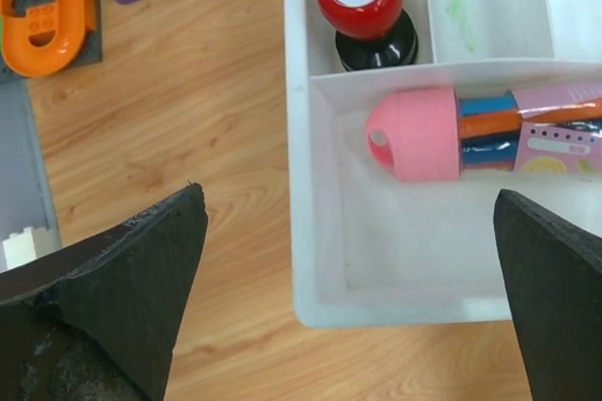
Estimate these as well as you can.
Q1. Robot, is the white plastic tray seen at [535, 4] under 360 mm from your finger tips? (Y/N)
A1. Y

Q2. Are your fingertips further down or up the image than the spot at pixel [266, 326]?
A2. up

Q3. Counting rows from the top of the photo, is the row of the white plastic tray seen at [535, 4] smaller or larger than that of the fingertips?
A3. smaller

